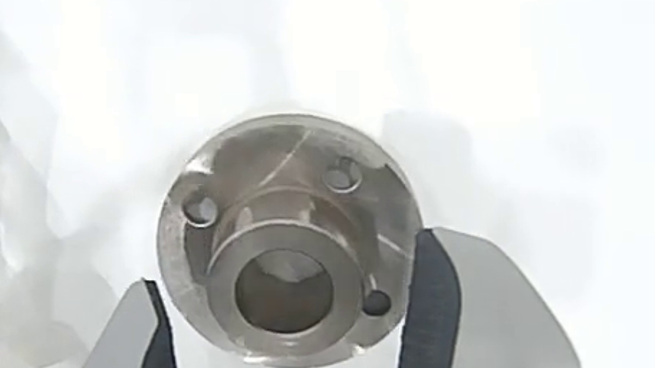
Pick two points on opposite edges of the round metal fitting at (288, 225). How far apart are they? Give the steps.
Real span ~ 5.2 cm
Edge pixels: (262, 360), (310, 116)
Span in the image = sqrt((310 - 262)**2 + (360 - 116)**2) = 249 px
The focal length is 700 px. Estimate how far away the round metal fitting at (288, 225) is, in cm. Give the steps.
Distance = focal length * real span / span in the image = 700 * 5.2 / 249 = 14.6 cm
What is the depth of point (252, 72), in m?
0.136
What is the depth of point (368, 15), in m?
0.130
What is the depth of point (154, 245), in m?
0.155
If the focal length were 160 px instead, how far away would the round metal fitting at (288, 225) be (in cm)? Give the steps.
Distance = focal length * real span / span in the image = 160 * 5.2 / 249 = 3.3 cm
